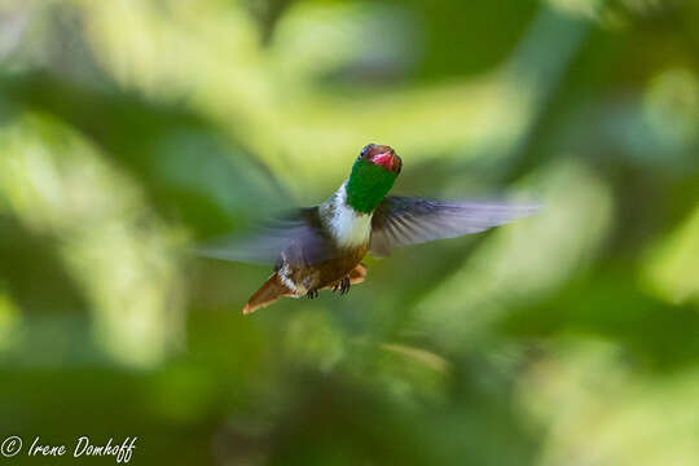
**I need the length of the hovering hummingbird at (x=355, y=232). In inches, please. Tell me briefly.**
Looks like 3.5 in.

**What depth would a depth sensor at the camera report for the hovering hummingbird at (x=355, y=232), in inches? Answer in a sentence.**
I'd say 13.4 in.

